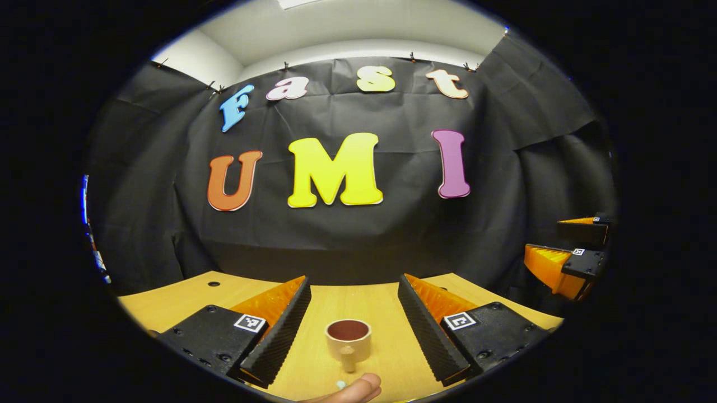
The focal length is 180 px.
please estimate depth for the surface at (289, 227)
About 60.9 cm
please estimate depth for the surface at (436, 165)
About 60.0 cm
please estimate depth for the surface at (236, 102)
About 65.8 cm
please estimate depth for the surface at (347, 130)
About 63.3 cm
